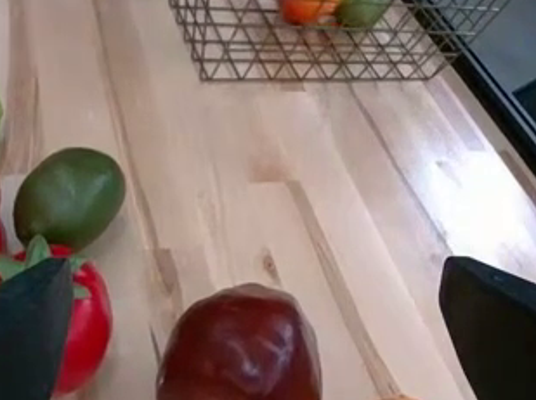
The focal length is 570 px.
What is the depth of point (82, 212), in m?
0.299
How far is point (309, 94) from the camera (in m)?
0.481
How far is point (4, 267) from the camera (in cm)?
24.5
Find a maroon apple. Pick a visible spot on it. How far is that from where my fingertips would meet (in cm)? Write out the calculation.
Where the fingertips would meet: pixel (272, 287), depth: about 10.9 cm
Maroon apple: pixel (241, 373), depth: about 23.4 cm
Ahead = object depth - fingertip depth = 23.4 - 10.9 = 12.5 cm
Right of the fingertips: about 0.0 cm
Down from the fingertips: about 5.7 cm
Straight-line distance = sqrt(ahead^2 + right^2 + down^2) = sqrt(12.5^2 + 0.0^2 + 5.7^2) = 13.7 cm
